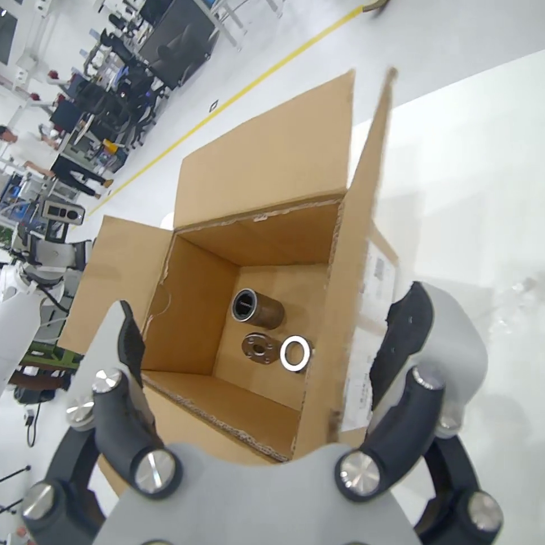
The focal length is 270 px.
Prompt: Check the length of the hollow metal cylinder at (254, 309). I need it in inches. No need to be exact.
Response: 3 in

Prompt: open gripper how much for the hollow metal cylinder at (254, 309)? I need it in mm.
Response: 48 mm

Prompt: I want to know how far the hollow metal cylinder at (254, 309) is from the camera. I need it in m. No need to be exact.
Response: 0.39 m

